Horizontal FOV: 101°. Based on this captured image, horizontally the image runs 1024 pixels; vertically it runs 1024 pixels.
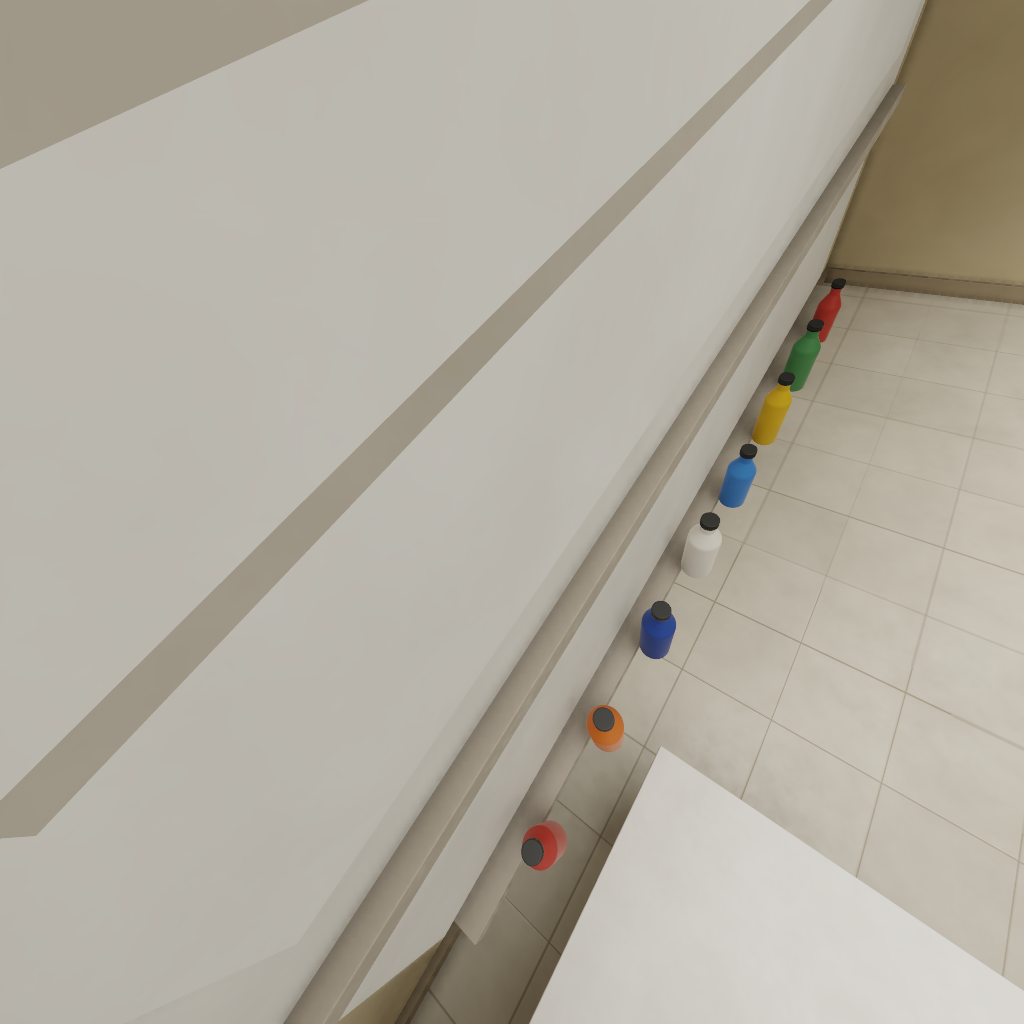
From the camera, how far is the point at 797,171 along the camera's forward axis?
0.620 metres

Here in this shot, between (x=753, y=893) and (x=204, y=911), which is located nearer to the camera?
(x=204, y=911)

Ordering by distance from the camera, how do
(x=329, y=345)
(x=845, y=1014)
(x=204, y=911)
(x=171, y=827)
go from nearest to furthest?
(x=329, y=345)
(x=171, y=827)
(x=204, y=911)
(x=845, y=1014)

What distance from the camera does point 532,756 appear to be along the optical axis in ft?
2.472

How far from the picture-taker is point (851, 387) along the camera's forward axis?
224.8 centimetres

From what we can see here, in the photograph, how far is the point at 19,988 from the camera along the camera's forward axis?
156mm

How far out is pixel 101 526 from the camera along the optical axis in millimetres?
122

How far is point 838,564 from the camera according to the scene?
1.766 metres

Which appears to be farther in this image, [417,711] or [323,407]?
[417,711]

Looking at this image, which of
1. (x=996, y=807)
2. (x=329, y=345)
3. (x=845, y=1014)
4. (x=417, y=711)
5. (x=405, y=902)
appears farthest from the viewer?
(x=996, y=807)

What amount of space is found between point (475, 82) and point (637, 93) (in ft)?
0.471

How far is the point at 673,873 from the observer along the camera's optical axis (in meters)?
0.798

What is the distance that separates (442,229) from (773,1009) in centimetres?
115.4

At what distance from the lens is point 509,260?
213mm

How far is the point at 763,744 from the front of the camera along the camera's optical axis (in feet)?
4.880

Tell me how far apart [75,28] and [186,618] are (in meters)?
0.156

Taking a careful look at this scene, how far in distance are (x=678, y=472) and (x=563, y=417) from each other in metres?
0.562

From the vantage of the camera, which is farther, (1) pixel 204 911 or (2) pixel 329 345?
(1) pixel 204 911

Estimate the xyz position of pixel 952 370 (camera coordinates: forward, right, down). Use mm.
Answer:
(2169, 2284, -734)

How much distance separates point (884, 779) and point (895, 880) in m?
0.265

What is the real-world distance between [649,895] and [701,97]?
114.0 cm

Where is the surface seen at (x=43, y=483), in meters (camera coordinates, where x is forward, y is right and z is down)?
(0.109, -0.122, -0.007)

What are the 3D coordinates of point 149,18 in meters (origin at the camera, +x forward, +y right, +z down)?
(0.093, -0.081, -0.110)
